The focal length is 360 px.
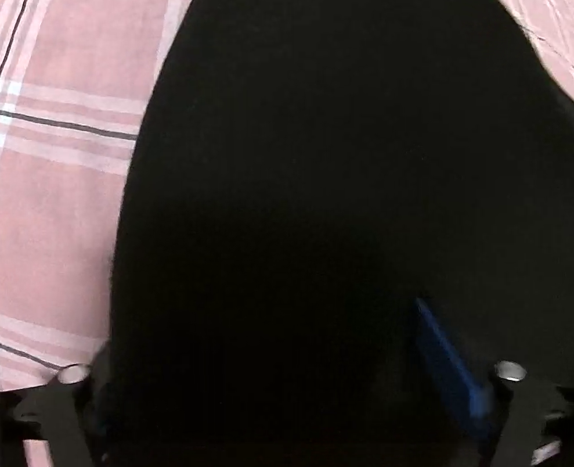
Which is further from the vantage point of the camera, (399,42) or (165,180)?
(399,42)

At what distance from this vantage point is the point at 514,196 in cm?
15.7

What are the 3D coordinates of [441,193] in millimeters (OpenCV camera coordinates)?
(65, -16, 140)

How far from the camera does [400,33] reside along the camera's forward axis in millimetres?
147

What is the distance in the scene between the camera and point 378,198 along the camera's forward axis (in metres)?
0.130

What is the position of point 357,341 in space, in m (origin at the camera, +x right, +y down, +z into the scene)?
(0.024, 0.038, 0.121)

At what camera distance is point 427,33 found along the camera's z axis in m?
0.153

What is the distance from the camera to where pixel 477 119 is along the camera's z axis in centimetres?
15.4

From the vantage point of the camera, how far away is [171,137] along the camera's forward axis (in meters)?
0.110

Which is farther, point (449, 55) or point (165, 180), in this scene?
point (449, 55)

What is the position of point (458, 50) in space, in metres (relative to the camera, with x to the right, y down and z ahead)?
(0.092, -0.096, 0.159)

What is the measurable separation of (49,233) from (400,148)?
140 millimetres

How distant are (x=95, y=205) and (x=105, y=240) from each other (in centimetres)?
1.4

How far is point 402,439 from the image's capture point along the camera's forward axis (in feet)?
0.394

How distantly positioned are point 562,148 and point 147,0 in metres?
0.259

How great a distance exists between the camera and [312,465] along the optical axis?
4.40 inches

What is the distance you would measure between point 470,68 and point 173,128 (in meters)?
0.154

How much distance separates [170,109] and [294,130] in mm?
44

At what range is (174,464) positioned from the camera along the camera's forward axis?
0.094 metres

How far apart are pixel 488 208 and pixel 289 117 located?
0.101 m
